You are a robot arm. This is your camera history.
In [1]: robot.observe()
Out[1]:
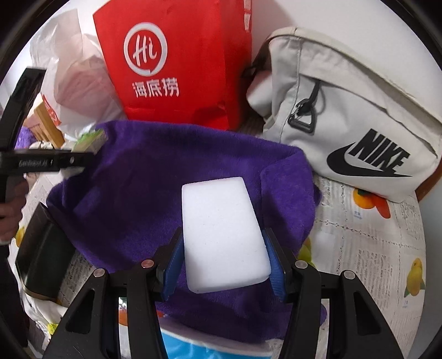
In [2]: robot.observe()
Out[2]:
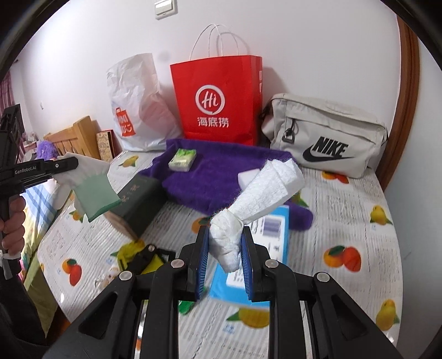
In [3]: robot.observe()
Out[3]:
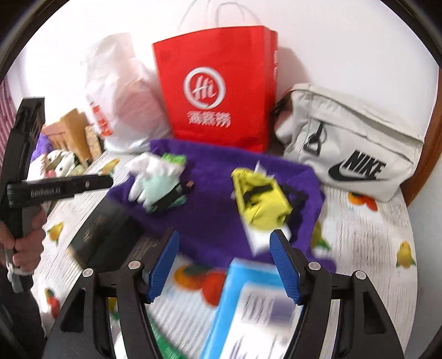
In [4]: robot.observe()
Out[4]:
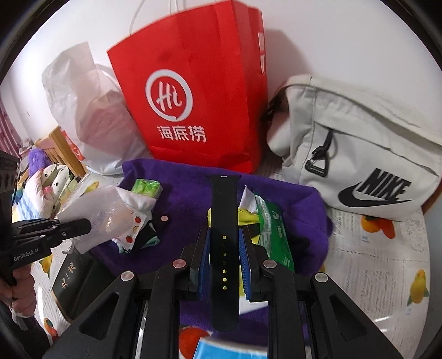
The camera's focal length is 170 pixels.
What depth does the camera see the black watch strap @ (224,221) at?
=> 13 centimeters
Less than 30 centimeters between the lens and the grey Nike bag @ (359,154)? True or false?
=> true
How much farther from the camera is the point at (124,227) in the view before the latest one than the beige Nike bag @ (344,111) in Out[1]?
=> 8 centimeters
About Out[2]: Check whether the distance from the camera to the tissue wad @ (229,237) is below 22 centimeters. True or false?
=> true
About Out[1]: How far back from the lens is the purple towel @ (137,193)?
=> 20 centimeters
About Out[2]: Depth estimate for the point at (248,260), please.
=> 8 centimeters
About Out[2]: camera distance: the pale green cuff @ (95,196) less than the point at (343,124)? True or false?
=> true
